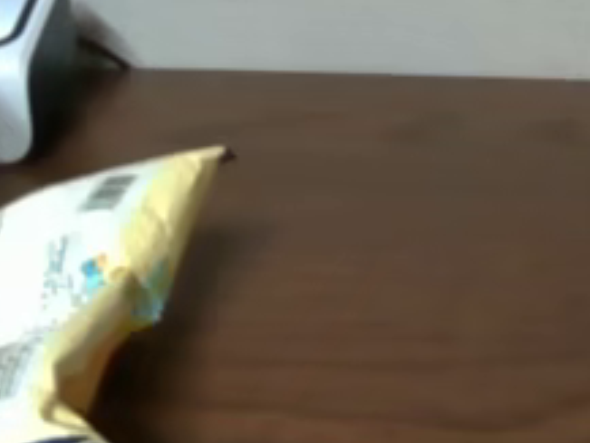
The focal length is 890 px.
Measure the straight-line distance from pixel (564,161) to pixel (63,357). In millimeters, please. 321 millimeters
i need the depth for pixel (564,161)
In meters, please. 0.494 meters
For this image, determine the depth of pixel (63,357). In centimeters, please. 27.8 centimeters
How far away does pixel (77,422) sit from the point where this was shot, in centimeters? 25.7 centimeters
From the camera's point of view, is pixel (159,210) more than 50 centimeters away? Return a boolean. false
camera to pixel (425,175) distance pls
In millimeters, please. 487 millimeters
